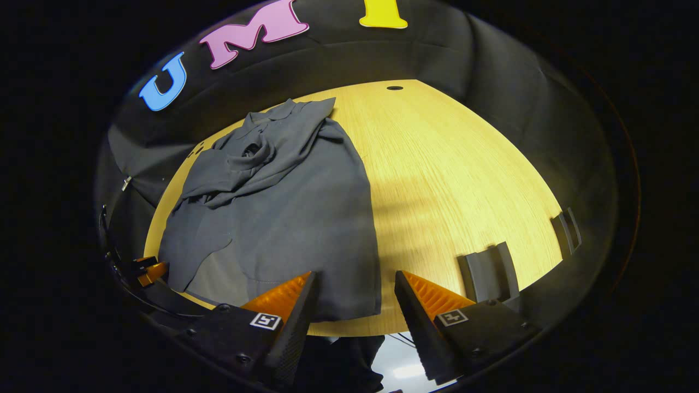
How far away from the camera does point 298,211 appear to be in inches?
8.65

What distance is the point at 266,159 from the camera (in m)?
0.262

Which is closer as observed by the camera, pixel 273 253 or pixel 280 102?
pixel 273 253

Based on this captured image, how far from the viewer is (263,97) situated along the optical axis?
1.673ft

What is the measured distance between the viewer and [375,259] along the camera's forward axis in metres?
0.165

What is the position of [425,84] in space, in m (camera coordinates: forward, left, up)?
(0.457, -0.275, 0.483)

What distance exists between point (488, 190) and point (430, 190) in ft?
0.288

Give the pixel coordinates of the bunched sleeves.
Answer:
(248, 155)

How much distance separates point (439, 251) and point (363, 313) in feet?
0.334

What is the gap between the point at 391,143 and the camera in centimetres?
27.0

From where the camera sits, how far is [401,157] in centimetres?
24.6

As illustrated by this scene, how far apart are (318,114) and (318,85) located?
13.91 inches

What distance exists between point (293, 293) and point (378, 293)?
0.081 meters

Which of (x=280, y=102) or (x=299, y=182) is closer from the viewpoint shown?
(x=299, y=182)

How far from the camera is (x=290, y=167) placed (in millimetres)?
272

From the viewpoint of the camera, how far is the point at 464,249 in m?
0.149

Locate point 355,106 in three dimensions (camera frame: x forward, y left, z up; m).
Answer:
(0.396, -0.013, 0.281)

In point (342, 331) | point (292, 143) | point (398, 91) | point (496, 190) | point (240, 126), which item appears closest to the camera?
point (342, 331)
